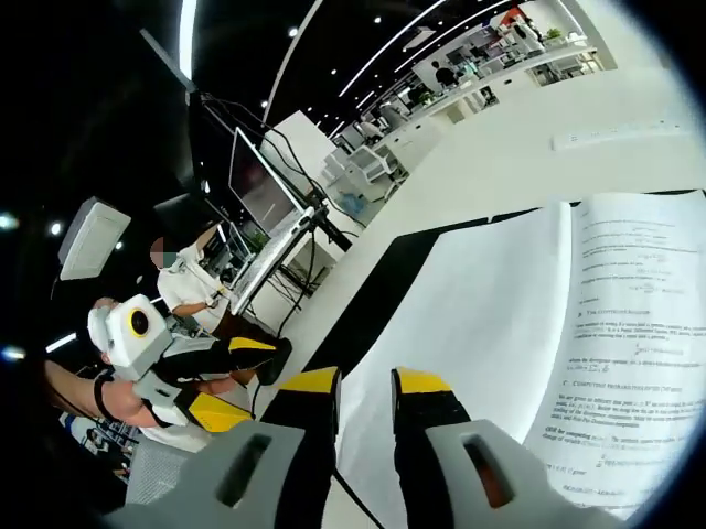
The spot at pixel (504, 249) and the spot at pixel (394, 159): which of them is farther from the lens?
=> The spot at pixel (394, 159)
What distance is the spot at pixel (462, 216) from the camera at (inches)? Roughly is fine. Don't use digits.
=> Twelve inches
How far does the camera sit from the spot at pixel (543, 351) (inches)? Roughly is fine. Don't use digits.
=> Four inches
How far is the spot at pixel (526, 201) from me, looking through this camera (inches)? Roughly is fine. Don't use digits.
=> Nine inches
